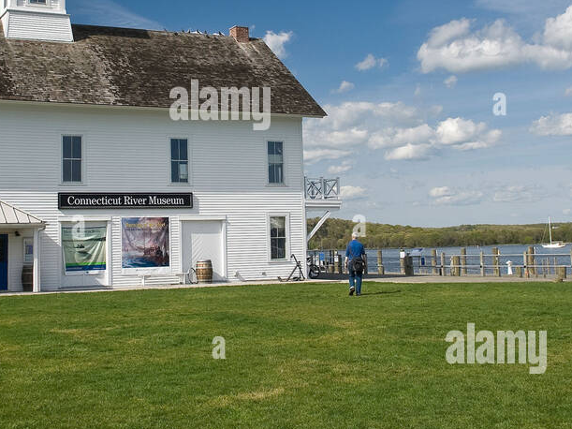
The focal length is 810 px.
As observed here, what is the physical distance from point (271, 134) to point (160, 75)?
5033mm

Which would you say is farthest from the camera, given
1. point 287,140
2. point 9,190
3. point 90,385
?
point 287,140

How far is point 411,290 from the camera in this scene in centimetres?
2466

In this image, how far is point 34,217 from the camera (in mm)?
27543

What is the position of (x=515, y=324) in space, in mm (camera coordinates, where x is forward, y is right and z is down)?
(15146, 4082, 1946)

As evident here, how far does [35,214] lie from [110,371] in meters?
18.1

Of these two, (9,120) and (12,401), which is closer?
(12,401)

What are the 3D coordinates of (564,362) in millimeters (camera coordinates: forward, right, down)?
(11625, 3781, 1989)

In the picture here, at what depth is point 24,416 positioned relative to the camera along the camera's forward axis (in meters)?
8.65

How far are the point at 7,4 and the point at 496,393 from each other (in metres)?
27.1

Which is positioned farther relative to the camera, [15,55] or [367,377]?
[15,55]

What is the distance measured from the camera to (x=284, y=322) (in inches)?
659

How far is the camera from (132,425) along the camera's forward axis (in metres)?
8.30

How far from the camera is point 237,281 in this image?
1243 inches

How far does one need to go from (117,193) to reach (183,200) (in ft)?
8.44

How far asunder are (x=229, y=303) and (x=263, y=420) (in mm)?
13078

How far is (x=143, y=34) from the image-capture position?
34312mm

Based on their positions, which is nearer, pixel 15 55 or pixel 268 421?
pixel 268 421

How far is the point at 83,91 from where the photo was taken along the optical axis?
1145 inches

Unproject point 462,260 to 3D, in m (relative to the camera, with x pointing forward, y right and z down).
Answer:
(33.57, 7.02, 1.82)

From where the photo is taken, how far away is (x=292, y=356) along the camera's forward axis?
12.5m

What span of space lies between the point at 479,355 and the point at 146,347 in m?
5.21

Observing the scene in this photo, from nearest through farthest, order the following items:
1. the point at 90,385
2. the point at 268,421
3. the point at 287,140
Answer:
the point at 268,421
the point at 90,385
the point at 287,140
